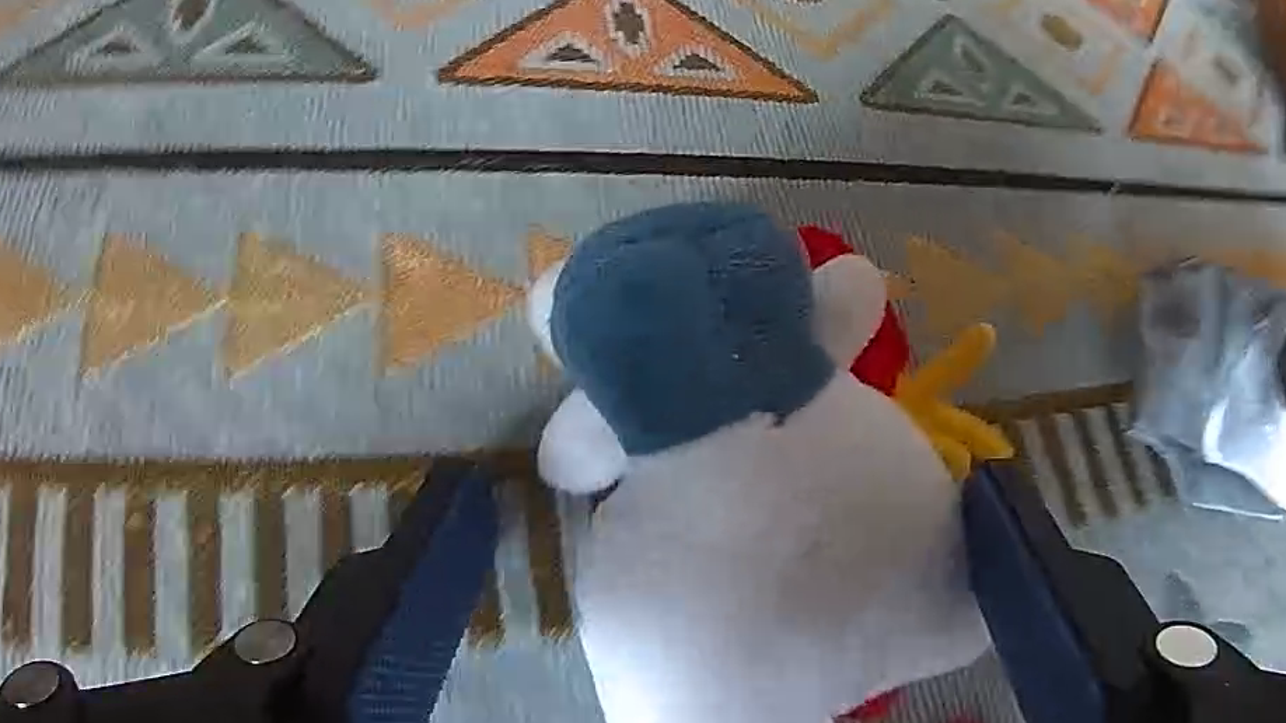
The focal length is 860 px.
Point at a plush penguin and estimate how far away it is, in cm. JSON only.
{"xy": [772, 549], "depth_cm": 9.5}
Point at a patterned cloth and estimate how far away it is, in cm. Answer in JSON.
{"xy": [111, 119], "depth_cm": 13.5}
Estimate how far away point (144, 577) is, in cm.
9.9
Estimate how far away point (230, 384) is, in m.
0.120
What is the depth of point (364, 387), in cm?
12.8
